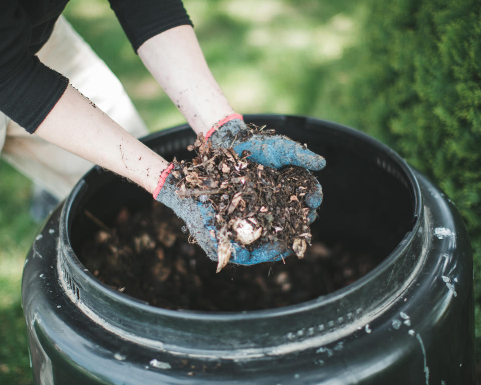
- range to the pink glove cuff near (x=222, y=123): 87.4 cm
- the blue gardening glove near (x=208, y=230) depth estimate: 77.2 cm
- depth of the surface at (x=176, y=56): 88.8 cm
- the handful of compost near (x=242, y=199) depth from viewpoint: 76.5 cm
